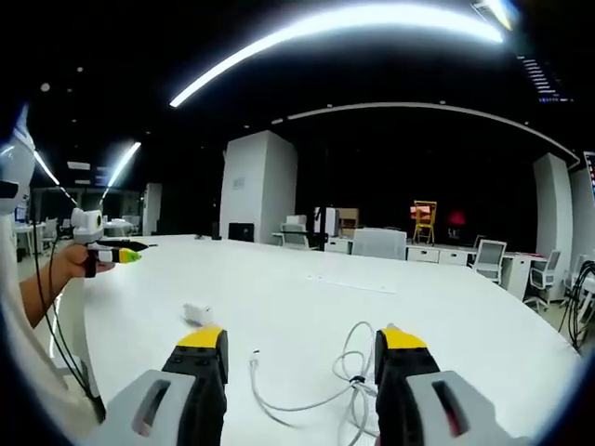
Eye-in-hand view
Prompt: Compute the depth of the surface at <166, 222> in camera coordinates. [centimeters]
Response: 392 centimeters.

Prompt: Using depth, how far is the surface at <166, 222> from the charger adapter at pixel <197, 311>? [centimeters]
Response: 476 centimeters.

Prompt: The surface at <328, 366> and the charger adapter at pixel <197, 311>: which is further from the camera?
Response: The charger adapter at pixel <197, 311>.

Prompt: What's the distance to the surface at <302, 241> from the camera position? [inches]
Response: 112 inches.

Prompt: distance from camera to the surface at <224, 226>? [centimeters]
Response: 332 centimeters.

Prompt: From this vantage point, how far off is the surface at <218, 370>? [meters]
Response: 0.07 meters.

